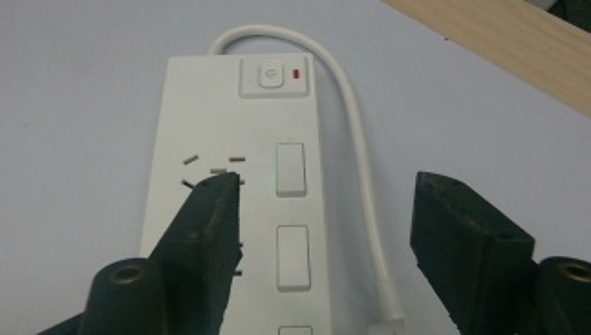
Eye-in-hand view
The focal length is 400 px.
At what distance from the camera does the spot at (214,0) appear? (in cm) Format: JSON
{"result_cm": 28.8}

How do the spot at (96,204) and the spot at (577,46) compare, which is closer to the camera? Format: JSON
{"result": "spot at (96,204)"}

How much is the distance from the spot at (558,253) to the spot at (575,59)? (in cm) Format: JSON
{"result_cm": 15.5}

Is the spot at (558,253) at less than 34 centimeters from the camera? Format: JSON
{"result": true}

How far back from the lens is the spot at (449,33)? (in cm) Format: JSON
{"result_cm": 28.9}

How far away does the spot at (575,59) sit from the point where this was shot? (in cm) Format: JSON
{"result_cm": 27.8}

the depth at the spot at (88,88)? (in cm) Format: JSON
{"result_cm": 25.2}

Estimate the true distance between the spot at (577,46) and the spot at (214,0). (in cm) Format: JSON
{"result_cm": 25.9}

